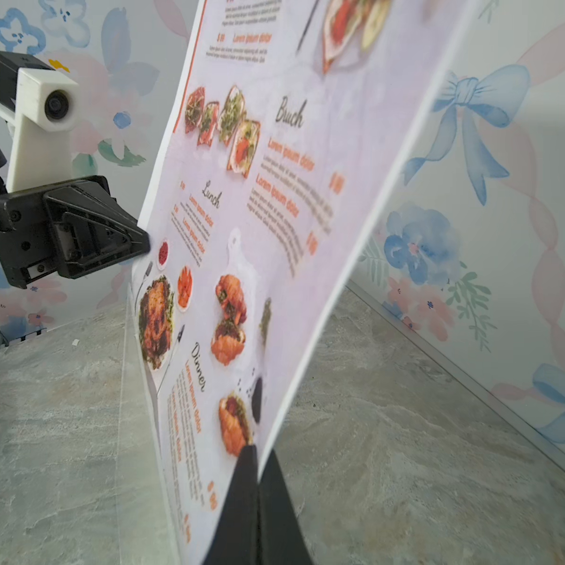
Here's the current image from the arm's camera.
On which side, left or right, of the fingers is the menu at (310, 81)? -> The menu at (310, 81)? right.
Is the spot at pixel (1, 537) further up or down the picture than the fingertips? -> In the picture, the spot at pixel (1, 537) appears further down.
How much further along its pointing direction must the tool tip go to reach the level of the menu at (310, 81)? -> About 4.9 centimetres along the axis.
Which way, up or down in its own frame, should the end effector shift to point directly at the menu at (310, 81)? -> The gripper should go up.
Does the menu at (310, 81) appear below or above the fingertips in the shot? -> In the shot, the menu at (310, 81) is above the fingertips.
